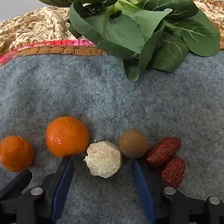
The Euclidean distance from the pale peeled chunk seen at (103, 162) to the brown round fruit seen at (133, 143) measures 25 millimeters.
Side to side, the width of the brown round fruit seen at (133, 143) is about 21 millimeters.
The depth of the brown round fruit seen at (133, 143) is 106 millimeters.
